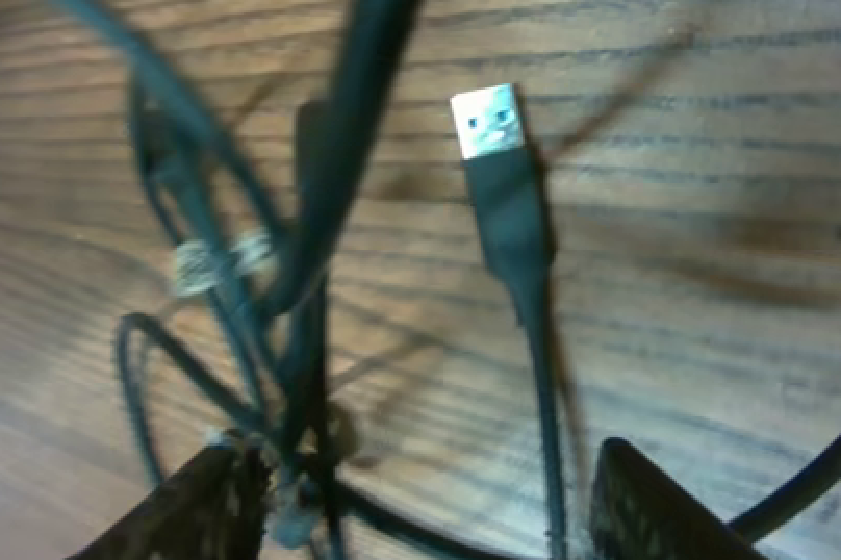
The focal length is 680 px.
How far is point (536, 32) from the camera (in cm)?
13.5
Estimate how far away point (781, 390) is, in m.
0.13
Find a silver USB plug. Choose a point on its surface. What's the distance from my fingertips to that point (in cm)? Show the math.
Where the fingertips would meet: pixel (436, 469), depth ≈ 9.5 cm
Silver USB plug: pixel (488, 119), depth ≈ 14.1 cm
Ahead = object depth - fingertip depth = 14.1 - 9.5 = 4.6 cm
Right of the fingertips ≈ 1.1 cm
Down from the fingertips ≈ -5.6 cm
Distance = √(ahead² + right² + down²) = √(4.6² + 1.1² + (-5.6)²) = 7.3 cm
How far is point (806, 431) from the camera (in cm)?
12.6
